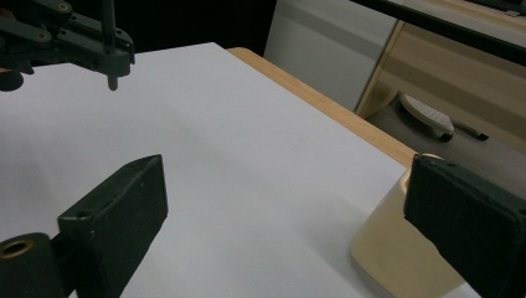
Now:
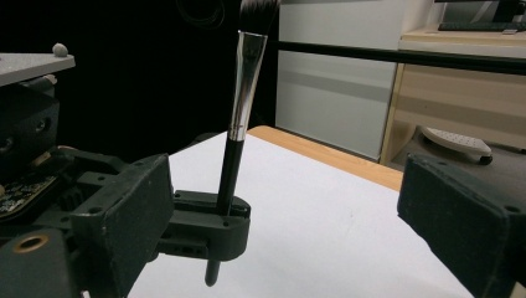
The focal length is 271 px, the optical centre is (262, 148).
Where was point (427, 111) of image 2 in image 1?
[410, 77]
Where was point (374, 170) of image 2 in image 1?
[335, 110]
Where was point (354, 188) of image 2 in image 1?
[311, 118]
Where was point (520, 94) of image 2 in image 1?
[496, 80]
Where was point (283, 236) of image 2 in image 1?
[233, 142]
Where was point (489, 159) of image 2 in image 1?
[449, 137]
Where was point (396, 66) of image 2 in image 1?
[395, 23]
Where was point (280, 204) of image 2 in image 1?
[239, 117]
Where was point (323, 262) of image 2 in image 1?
[262, 168]
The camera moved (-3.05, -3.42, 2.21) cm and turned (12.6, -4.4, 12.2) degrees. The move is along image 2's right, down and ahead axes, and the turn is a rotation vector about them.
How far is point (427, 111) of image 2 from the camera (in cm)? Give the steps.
In image 1: (410, 77)
Lens distortion: small
Without the rotation = (410, 77) rotated by (-12.6, 4.4, -12.2) degrees = (418, 105)
Parallax in x = 418 − 427 = -9 px, too small to triangulate
Estimated depth ≈ 131.4 cm
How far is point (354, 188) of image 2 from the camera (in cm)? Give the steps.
In image 1: (311, 118)
Lens distortion: small
Without the rotation = (311, 118) rotated by (-12.6, 4.4, -12.2) degrees = (331, 165)
Parallax in x = 331 − 354 = -23 px
Pixels from centre = 331 − 262 = 69 px
Depth = (focal length × move right − pixels from centre × move ahead) / parallax = (271 × (-3.05) − 69 × 2.21) / (-23) = (-826.55 − 152.49) / (-23) = -979.04 / (-23) = 42.6 cm
